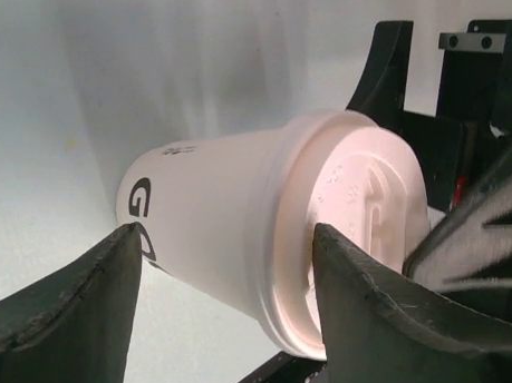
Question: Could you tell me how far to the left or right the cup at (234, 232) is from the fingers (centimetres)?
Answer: 0.3 cm to the right.

